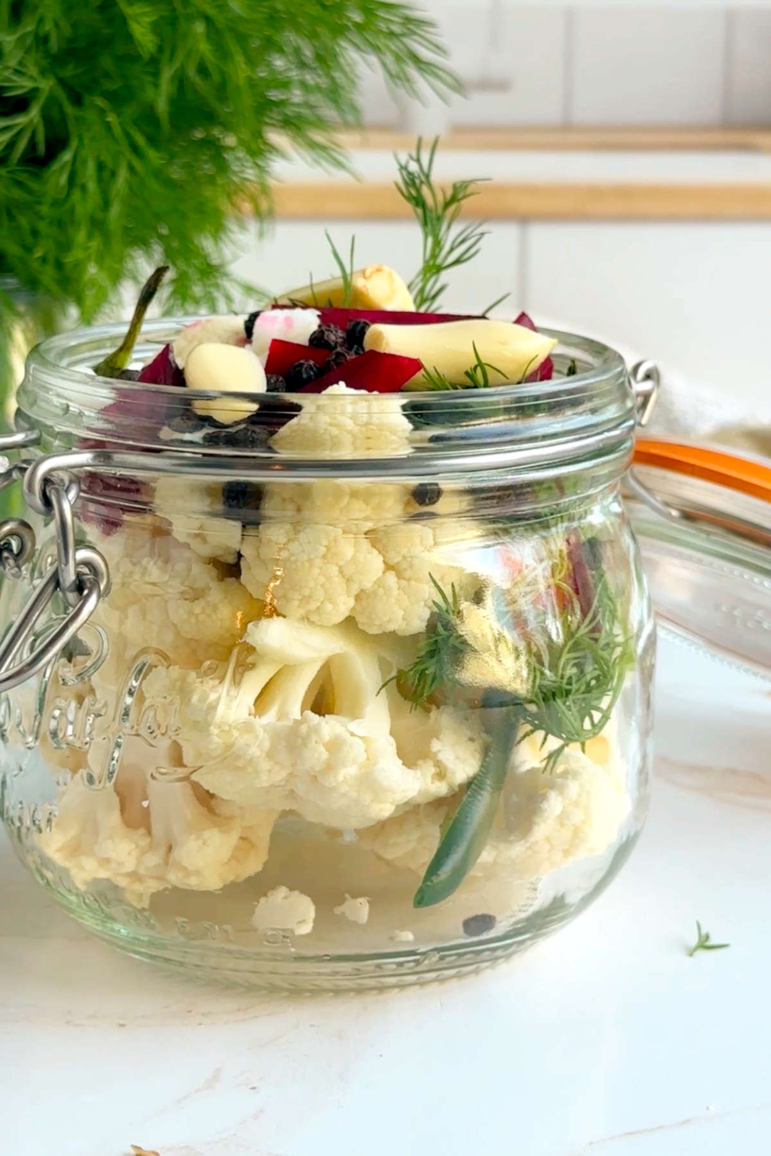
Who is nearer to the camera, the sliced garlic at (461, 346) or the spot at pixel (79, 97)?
sliced garlic at (461, 346)
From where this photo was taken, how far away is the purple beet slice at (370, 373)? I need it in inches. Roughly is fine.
13
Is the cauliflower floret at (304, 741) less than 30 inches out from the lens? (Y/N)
Y.
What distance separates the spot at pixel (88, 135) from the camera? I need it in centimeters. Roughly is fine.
42
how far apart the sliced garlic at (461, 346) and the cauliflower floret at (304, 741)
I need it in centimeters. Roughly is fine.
7
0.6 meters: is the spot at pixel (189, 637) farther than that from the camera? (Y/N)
N.
